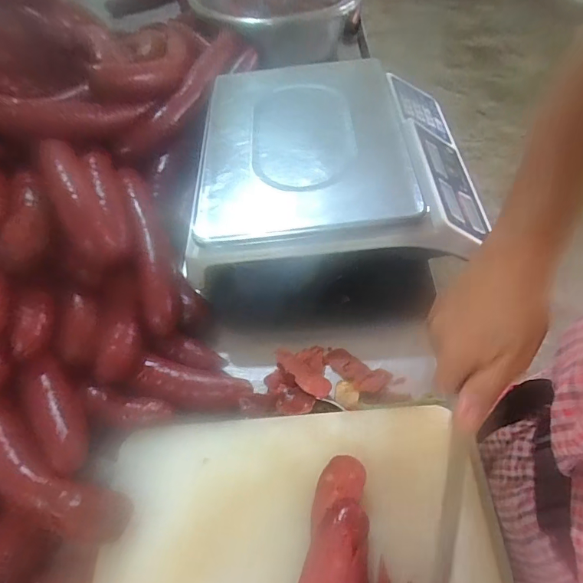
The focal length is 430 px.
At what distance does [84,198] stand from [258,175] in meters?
0.17

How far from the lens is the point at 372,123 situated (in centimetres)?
49.3

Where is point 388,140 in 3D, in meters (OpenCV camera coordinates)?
(0.108, -0.162, 0.466)

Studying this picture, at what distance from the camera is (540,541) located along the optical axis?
26.6 cm

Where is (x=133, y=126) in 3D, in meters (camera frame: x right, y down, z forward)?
(-0.176, -0.188, 0.526)

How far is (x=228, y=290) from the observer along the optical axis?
512 millimetres

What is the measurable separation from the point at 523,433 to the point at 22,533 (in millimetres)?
396

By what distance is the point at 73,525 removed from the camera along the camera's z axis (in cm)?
31.1

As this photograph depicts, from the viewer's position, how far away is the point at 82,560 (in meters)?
0.34

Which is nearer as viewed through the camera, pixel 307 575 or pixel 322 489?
pixel 307 575

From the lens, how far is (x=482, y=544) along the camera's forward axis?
0.31 m

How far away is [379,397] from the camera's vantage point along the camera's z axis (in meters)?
0.40

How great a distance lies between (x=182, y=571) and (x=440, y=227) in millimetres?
367

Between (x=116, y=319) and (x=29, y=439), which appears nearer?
(x=29, y=439)

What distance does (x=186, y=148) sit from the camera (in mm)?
572

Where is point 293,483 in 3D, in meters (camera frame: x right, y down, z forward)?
(0.004, 0.158, 0.344)

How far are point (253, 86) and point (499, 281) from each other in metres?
0.46

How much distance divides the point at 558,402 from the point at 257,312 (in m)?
0.37

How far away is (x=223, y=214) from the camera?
456 millimetres

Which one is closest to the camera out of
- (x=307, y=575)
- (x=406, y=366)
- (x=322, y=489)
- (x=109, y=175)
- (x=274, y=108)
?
(x=307, y=575)

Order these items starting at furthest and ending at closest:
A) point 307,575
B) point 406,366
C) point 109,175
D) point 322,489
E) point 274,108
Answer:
point 274,108
point 109,175
point 406,366
point 322,489
point 307,575

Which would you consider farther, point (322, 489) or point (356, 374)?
point (356, 374)

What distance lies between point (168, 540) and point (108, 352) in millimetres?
164
